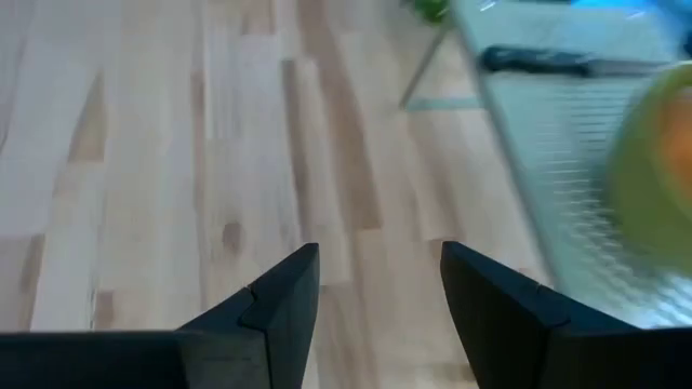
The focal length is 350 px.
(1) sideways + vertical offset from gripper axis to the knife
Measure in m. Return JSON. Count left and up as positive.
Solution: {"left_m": -0.115, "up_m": 0.060}
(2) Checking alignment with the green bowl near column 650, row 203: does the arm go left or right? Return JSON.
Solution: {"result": "right"}
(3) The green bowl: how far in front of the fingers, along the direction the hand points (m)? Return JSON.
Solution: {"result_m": 0.071}
